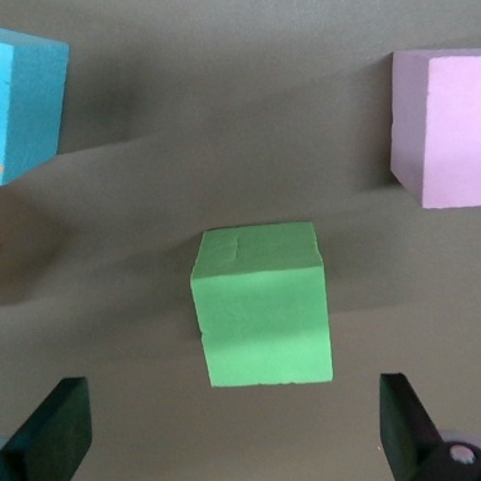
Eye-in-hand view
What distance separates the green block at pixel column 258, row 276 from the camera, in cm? 21.8 cm
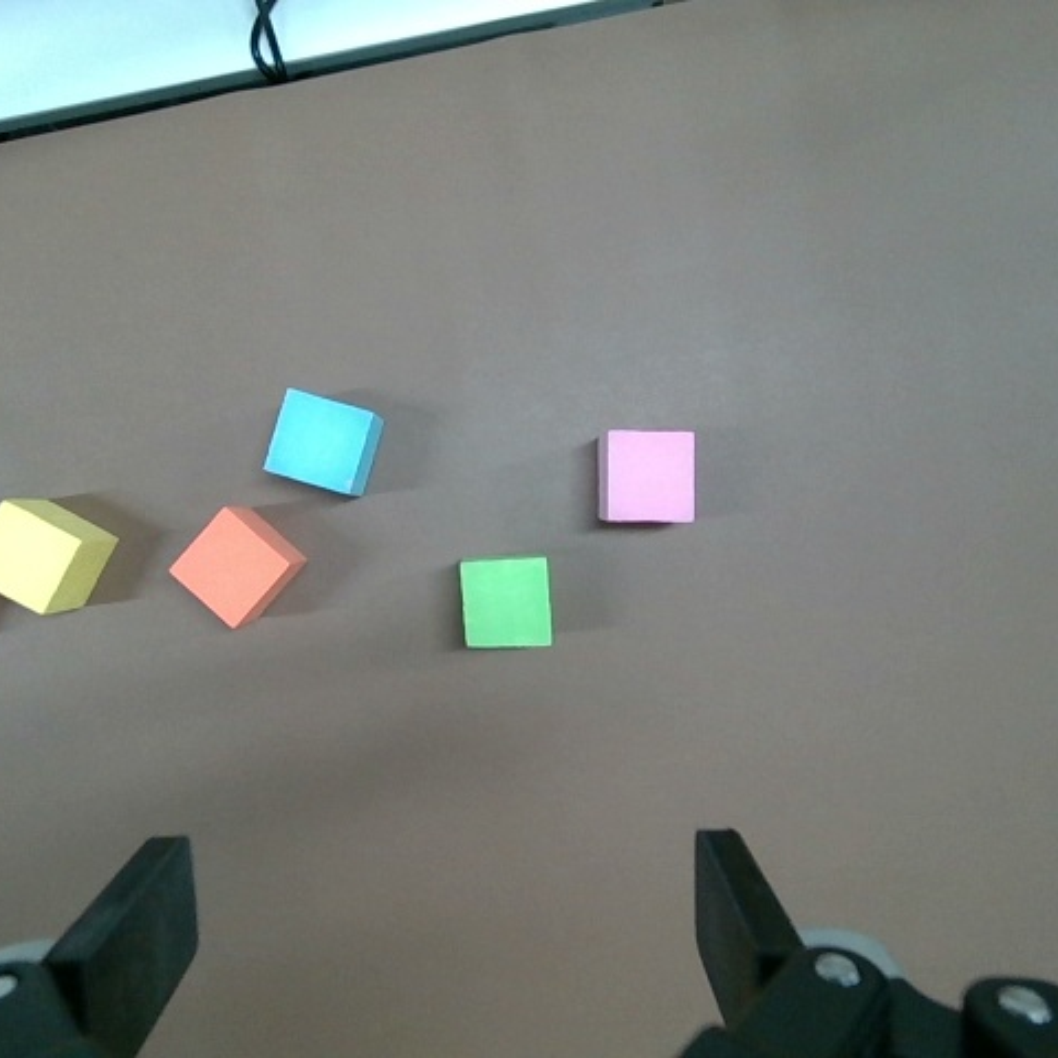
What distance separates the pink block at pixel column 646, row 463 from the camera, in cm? 57.8 cm
